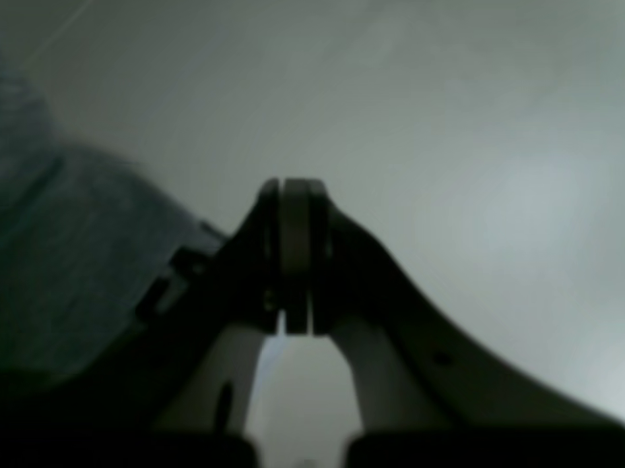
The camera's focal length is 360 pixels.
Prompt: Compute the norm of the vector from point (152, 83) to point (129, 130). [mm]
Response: I'd say 31 mm.

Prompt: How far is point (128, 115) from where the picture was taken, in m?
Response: I'd say 0.210 m.

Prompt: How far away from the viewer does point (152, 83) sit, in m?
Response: I'd estimate 0.211 m.

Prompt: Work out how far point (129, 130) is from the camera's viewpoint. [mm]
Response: Roughly 210 mm.

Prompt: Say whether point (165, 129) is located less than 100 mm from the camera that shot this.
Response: no

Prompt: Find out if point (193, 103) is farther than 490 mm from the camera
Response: no

